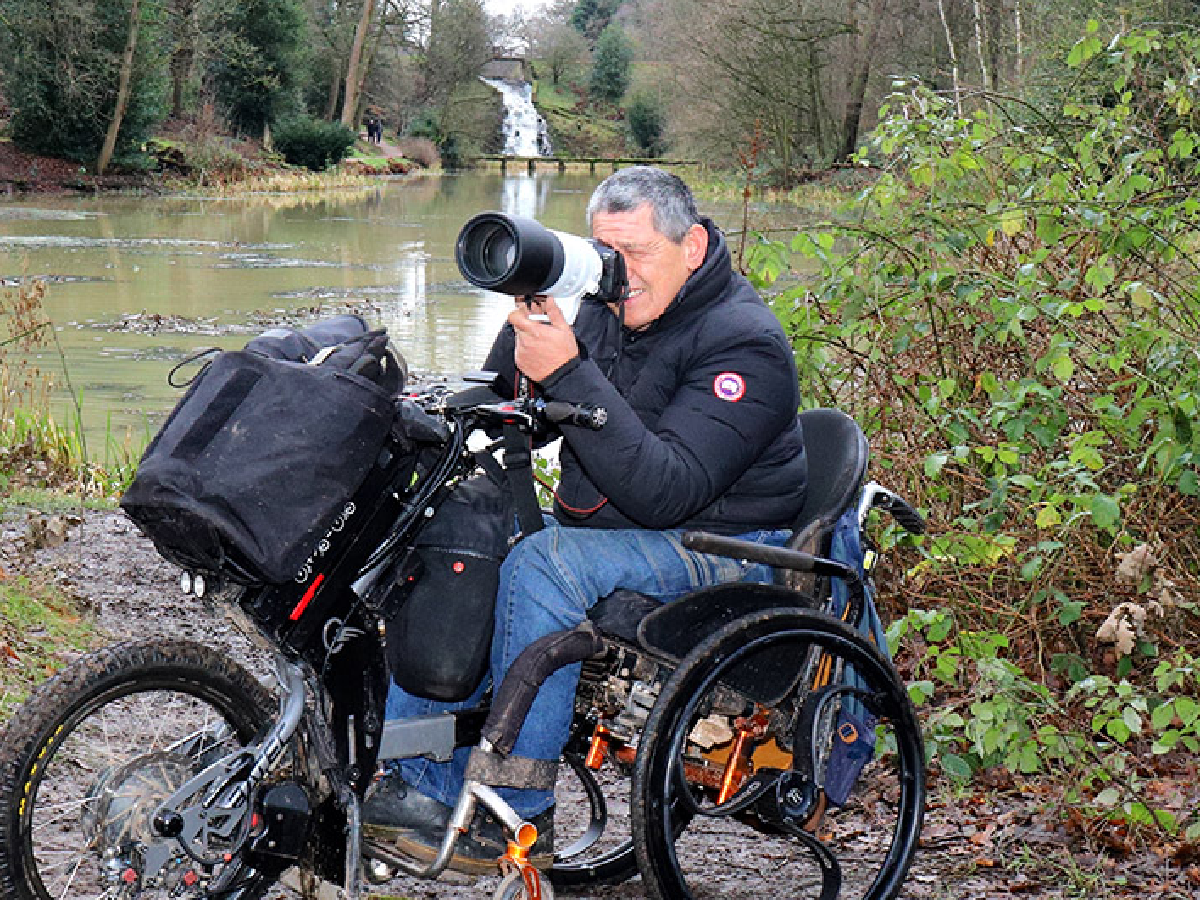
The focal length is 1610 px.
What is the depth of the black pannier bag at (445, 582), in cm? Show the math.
Edges: (489, 457), (442, 701)
True span ≈ 43.8 cm
Span in pixels = √((489 - 442)² + (701 - 457)²) = 248 px
Depth = focal length × true span / span in pixels = 1610 × 43.8 / 248 = 284.3 cm
